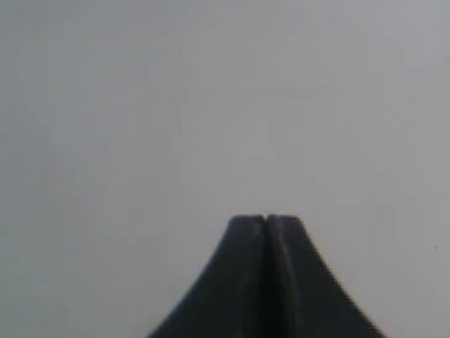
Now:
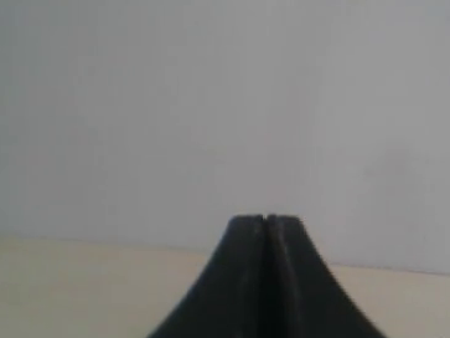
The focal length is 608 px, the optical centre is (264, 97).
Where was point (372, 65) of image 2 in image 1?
[236, 190]
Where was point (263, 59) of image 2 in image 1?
[120, 205]
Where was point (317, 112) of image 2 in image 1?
[188, 248]
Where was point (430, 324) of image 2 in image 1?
out of view
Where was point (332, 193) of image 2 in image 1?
hidden
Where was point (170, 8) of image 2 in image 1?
[5, 171]
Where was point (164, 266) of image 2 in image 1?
out of view
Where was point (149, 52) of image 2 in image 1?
out of view
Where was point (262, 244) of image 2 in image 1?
on the gripper
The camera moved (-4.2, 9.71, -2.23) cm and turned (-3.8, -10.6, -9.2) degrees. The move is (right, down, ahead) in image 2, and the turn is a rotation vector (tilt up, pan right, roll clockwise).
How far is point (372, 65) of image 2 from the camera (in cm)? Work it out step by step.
Same point in image 1: (236, 190)
Lens distortion: small
Corrected for the turn = (236, 190) rotated by (3.8, 10.6, 9.2) degrees = (337, 153)
Disparity in y = 153 - 65 = 88 px
Pixels from centre = 153 - 97 = 56 px
Depth = (focal length * move down - pixels from centre * move ahead) / disparity = (608 * 9.71 - 56 * (-2.23)) / 88 = (5903.68 - (-124.88)) / 88 = 6028.56 / 88 = 68.5 cm
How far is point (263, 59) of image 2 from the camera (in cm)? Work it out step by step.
Same point in image 1: (120, 205)
Lens distortion: small
Corrected for the turn = (120, 205) rotated by (3.8, 10.6, 9.2) degrees = (224, 147)
Disparity in y = 147 - 59 = 88 px
Pixels from centre = 147 - 97 = 50 px
Depth = (focal length * move down - pixels from centre * move ahead) / disparity = (608 * 9.71 - 50 * (-2.23)) / 88 = (5903.68 - (-111.5)) / 88 = 6015.18 / 88 = 68.4 cm
